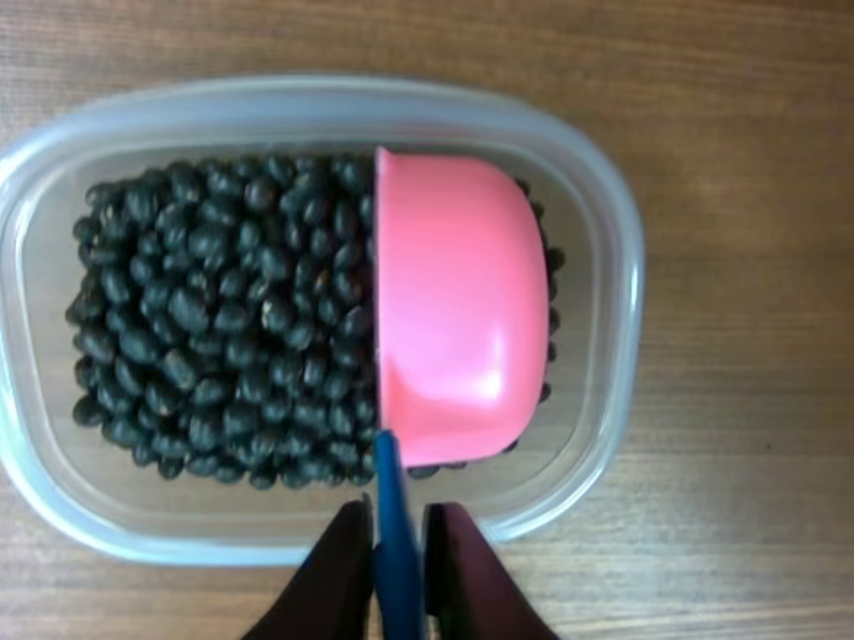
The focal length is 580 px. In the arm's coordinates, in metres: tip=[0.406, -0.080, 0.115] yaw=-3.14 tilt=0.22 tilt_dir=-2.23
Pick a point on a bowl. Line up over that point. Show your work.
Bowl: pixel (191, 521)
Where the gripper would land: (371, 381)
Gap right in the picture ≈ -0.050 m
Gap up in the picture ≈ -0.036 m
Picture right, in the arm's axes = (cos(yaw), sin(yaw)) = (cos(-3.14), sin(-3.14)) = (-1.000, -0.002)
Picture up, in the arm's axes = (-sin(yaw), cos(yaw)) = (0.002, -1.000)
Move = gap right * picture right + gap up * picture up = -0.050 * (-1.000, -0.002) + (-0.036) * (0.002, -1.000) = (0.050, 0.036) m
Target = tip + move = (0.406, -0.080) + (0.050, 0.036) = (0.456, -0.044) m
Distance to move = sqrt(0.050^2 + 0.036^2) = 0.062 m
Lined up before the move (within 0.02 m)? 0.062 >= 0.02, so no
